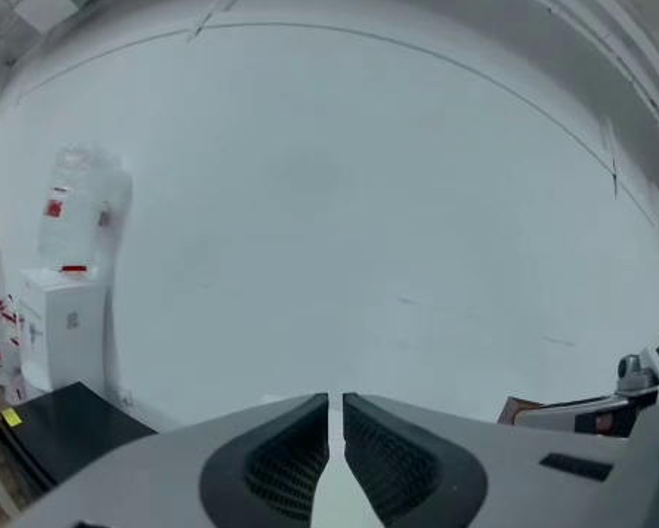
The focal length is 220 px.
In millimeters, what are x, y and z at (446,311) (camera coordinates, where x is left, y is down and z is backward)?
(-412, 162, -710)

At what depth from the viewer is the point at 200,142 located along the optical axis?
0.731 meters

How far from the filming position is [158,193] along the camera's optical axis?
729mm

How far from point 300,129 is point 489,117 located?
2.546ft

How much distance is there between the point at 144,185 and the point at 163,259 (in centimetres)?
32.3

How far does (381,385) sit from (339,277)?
1.364 ft

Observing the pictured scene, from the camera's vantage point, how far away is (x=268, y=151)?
727 millimetres

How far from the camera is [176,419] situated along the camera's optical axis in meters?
0.710

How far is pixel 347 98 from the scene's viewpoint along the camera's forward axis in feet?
2.393

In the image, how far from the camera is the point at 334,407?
70.4 cm

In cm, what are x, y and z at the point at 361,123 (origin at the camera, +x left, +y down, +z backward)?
(-10.9, -50.2, -72.6)

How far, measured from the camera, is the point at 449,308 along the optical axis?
71.0 centimetres

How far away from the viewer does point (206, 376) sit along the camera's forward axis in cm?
71.3

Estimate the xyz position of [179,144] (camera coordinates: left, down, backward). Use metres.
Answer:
(0.581, -0.474, -0.732)

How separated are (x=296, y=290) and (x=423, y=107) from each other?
831mm

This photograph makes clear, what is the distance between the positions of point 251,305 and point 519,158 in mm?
1203

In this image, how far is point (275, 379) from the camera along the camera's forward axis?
2.333 feet

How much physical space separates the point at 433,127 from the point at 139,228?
117.9 centimetres
